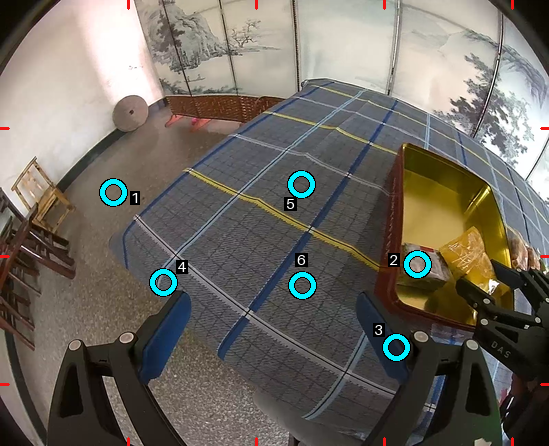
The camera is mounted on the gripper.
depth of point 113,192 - 51.9 in
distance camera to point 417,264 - 6.4 in
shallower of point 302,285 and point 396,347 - point 396,347
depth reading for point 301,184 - 10.4 in
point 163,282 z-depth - 7.9 in
